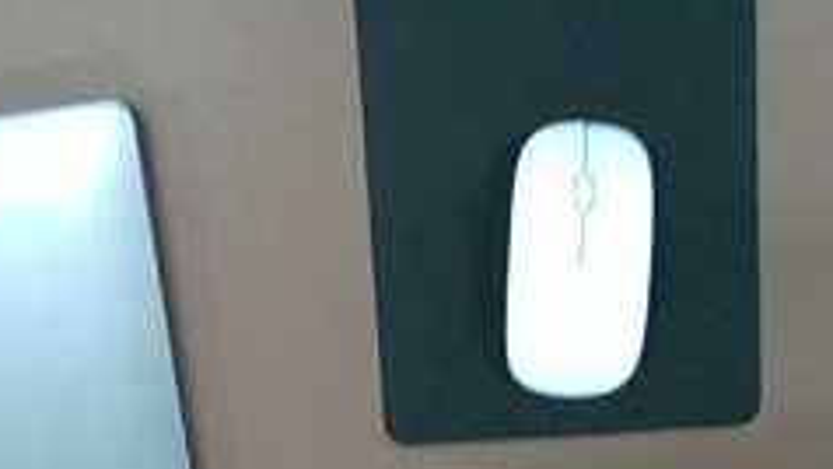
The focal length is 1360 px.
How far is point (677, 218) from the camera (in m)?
0.577
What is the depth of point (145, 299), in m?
0.584
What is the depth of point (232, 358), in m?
0.599
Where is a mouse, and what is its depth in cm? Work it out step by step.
Position in the image: (575, 306)
Opposite edges: (572, 398), (587, 122)
Span in pixels = sqrt((587 - 572)^2 + (398 - 122)^2) = 276 px
Physical span: about 11.4 cm
Depth = focal length * physical span / span in pixels = 1360 * 11.4 / 276 = 56.2 cm
